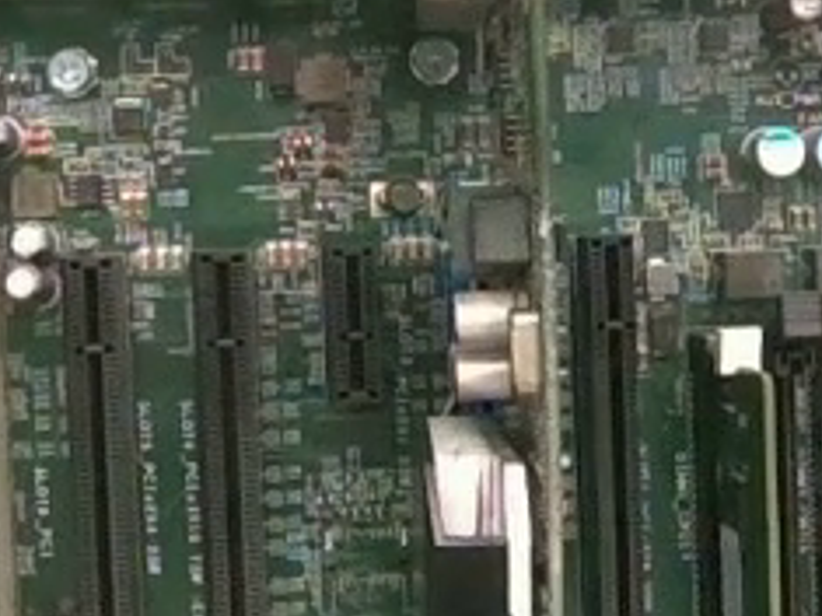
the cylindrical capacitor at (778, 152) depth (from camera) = 8.9 in.
